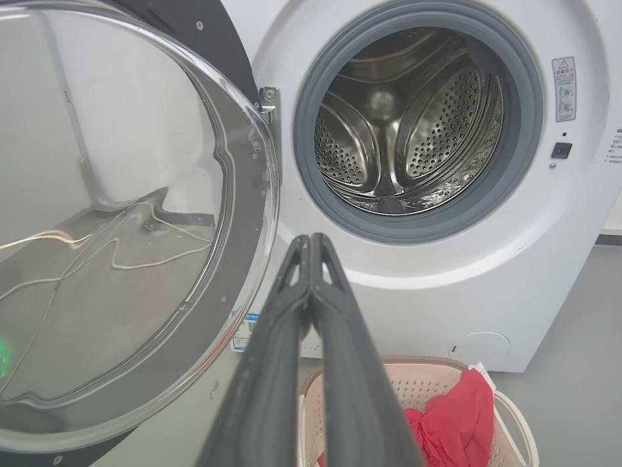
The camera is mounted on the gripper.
Please give distance of pixel [566, 48] from the open steel drum seen at [403, 123]. Measure in meters. Number only. 0.445
Please tell me whether pixel [425, 117] or pixel [462, 360] is farther from the camera. pixel [425, 117]
Tell me which of pixel [565, 383] and pixel [583, 333] sits nearer to the lens. pixel [565, 383]
What is the true 3D distance from pixel [462, 360] to pixel [583, 333] in meters? Number only. 0.397
Camera-wise, pixel [348, 148] or pixel [566, 48], which is closer? pixel [566, 48]
